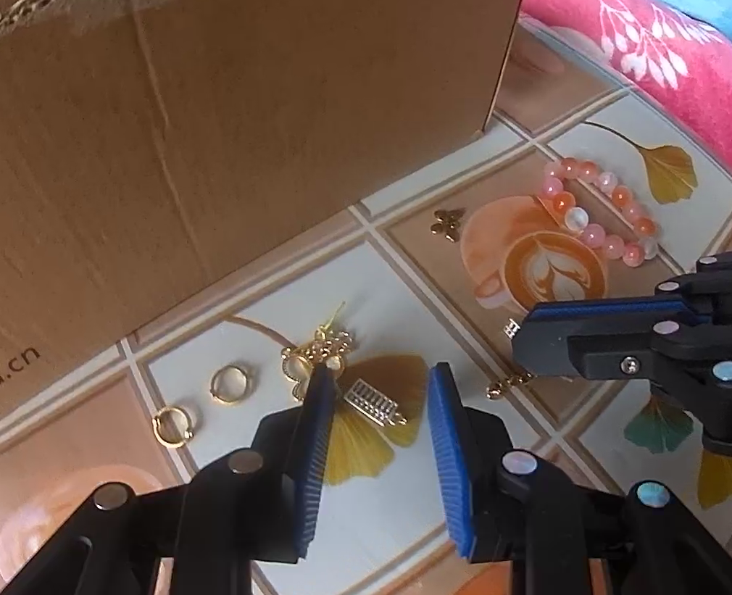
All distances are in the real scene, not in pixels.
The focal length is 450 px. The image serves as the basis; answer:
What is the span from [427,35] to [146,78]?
3.46 inches

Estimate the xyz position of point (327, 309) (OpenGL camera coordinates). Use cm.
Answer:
(-1.3, -0.4, -14.7)

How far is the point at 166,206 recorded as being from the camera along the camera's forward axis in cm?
11.1

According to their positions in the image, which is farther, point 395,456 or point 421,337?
point 421,337

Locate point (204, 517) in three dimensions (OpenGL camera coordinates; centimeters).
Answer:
(-2.8, -3.9, -6.8)

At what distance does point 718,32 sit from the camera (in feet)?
0.83

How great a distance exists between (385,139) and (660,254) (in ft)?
0.42

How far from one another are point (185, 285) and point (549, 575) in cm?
13.1

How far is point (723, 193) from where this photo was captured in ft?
0.62

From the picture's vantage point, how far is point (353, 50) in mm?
110

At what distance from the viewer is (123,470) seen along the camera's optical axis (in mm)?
116

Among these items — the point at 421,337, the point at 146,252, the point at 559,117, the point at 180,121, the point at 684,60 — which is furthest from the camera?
the point at 684,60

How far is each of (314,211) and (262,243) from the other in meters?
0.02

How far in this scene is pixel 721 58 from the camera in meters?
0.23

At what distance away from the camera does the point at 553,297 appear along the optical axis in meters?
0.15

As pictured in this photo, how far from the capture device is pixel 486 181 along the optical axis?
0.18 metres

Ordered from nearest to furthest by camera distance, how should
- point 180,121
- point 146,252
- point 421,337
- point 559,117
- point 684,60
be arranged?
1. point 180,121
2. point 146,252
3. point 421,337
4. point 559,117
5. point 684,60

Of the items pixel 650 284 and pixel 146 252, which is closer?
pixel 146 252

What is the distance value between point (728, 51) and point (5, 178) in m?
0.44

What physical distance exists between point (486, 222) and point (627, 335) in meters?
0.08

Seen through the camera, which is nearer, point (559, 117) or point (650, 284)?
point (650, 284)

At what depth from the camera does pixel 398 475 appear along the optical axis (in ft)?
0.40

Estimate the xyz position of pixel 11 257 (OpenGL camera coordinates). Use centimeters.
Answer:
(-8.7, 0.8, -8.4)
